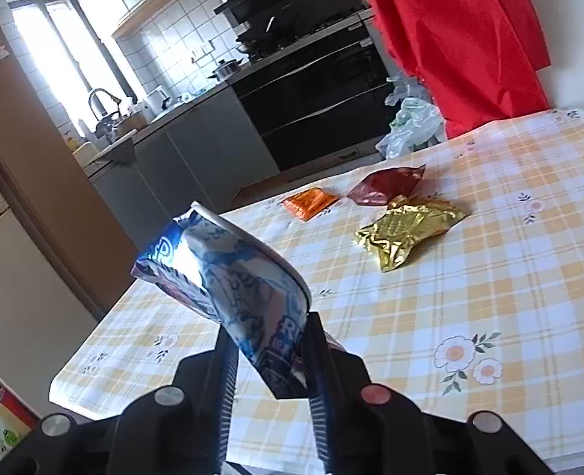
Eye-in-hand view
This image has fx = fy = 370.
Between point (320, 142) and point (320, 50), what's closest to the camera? The nearer one is point (320, 50).
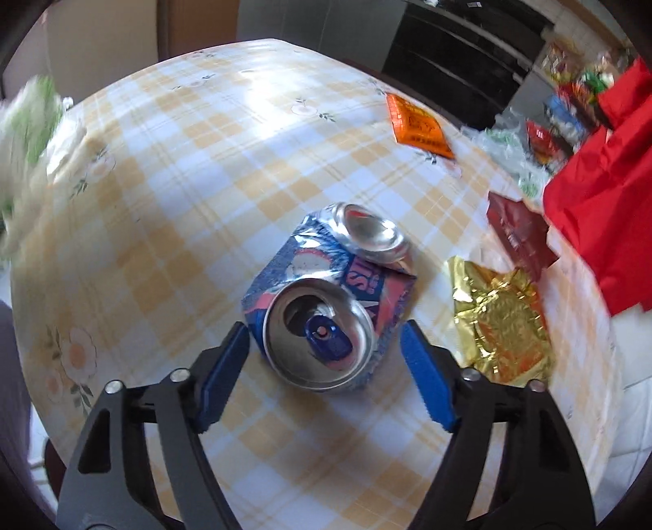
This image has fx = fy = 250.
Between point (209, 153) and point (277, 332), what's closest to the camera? The nearer one is point (277, 332).
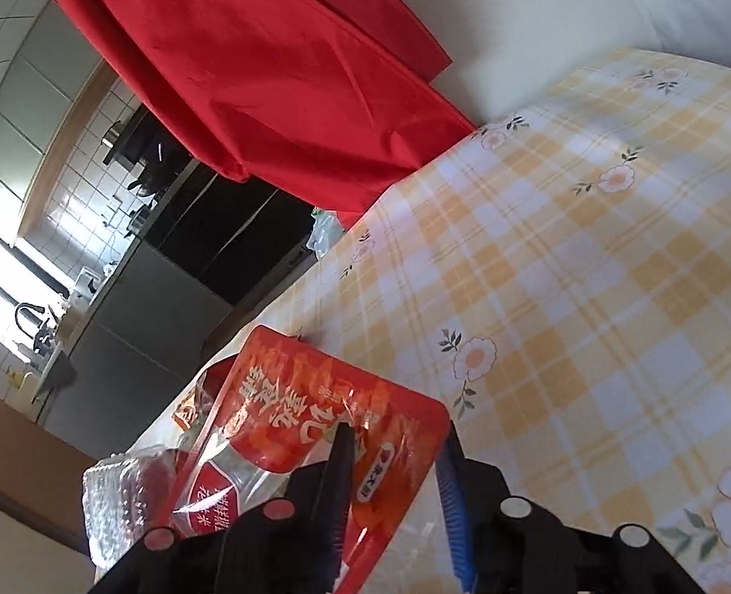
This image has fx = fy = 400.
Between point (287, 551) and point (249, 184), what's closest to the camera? The nearer one is point (287, 551).
